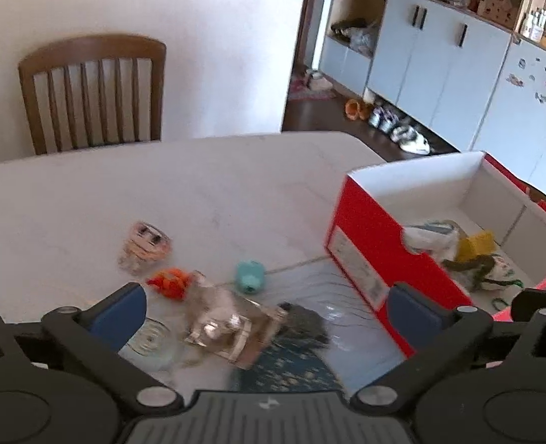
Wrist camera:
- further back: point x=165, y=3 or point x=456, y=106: point x=456, y=106
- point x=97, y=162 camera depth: 51cm
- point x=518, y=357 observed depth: 7cm
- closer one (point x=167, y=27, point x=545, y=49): point x=167, y=27
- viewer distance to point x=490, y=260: 37cm
